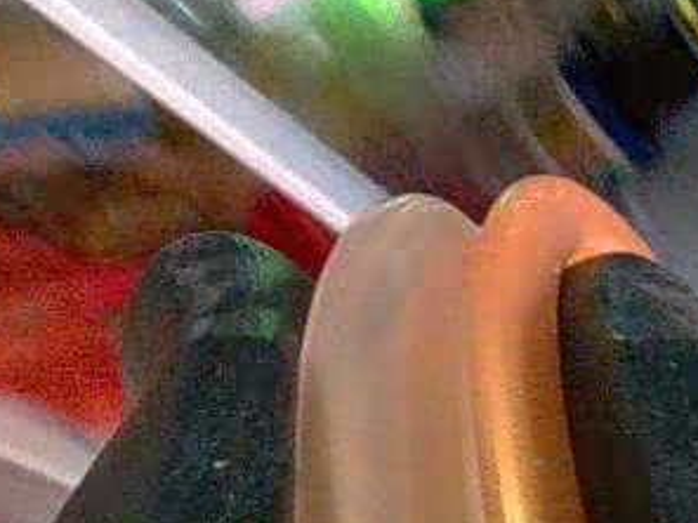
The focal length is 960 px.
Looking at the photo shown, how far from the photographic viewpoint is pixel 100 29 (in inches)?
11.40

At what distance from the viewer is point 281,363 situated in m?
0.075

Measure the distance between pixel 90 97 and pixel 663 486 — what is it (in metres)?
0.399

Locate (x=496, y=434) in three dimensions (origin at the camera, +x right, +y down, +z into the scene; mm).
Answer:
(11, 13, 73)

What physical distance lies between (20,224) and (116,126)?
6.4 cm

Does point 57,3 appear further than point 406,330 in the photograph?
Yes

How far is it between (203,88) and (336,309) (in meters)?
0.239

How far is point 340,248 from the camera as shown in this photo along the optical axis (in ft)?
0.314

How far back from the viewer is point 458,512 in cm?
7.0

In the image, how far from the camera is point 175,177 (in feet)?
1.483

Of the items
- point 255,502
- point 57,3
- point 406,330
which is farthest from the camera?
point 57,3

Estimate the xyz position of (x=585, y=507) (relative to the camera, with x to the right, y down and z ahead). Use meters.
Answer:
(0.018, 0.018, 0.071)

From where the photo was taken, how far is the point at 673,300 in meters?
0.082

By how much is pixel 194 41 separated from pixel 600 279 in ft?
0.833

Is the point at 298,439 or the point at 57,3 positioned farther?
the point at 57,3

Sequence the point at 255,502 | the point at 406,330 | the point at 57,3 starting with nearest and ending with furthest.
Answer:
the point at 255,502 < the point at 406,330 < the point at 57,3

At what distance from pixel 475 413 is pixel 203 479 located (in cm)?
2.3

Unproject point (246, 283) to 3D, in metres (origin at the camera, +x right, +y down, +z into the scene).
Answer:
(-0.009, 0.002, 0.085)

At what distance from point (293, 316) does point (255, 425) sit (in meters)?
0.018

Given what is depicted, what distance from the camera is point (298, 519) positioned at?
7.3 centimetres

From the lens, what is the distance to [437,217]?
0.099 meters

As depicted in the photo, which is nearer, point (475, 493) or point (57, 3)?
point (475, 493)

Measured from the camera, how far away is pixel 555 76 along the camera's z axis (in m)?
0.618
